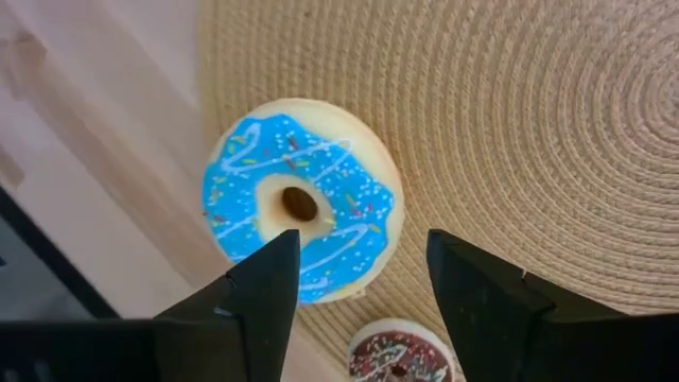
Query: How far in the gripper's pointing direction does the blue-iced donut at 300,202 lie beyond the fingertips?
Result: Around 1.4 inches
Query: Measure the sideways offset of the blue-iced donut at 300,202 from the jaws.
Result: Left by 1.0 inches
